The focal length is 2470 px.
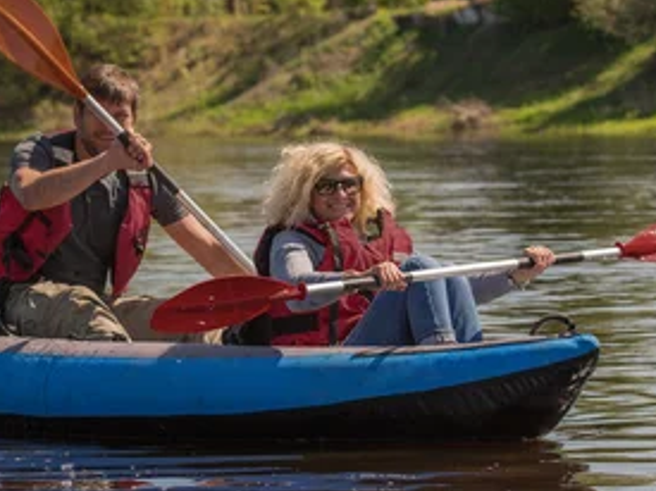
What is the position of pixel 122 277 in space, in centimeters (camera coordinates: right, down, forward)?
(-74, 12, 888)

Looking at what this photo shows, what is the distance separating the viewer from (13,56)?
988 cm

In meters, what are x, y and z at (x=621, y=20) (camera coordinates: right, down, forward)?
(5.14, -3.95, 43.26)

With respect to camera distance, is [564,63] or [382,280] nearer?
[382,280]

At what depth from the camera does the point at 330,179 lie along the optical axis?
26.3 ft

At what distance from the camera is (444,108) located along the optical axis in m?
44.1

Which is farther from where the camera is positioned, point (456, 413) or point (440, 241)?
point (440, 241)

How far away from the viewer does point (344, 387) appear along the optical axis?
25.8ft

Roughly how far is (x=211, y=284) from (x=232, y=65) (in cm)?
4223

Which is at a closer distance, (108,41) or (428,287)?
(428,287)

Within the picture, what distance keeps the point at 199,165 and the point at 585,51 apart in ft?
47.5

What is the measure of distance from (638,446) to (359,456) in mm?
938

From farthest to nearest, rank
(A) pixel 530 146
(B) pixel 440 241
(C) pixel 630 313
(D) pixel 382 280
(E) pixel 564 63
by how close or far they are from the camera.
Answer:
(E) pixel 564 63 > (A) pixel 530 146 > (B) pixel 440 241 > (C) pixel 630 313 > (D) pixel 382 280

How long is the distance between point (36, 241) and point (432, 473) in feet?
6.36

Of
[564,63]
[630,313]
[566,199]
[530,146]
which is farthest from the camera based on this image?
[564,63]

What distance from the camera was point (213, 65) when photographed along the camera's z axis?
50382mm

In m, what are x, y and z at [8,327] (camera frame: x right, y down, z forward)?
(-1.15, 0.30, 8.87)

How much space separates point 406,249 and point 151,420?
1026mm

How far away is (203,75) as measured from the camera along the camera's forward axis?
50039 mm

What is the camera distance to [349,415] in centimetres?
789

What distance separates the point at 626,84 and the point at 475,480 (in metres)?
35.1

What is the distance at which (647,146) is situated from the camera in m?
33.2

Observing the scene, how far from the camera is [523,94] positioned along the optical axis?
43608mm
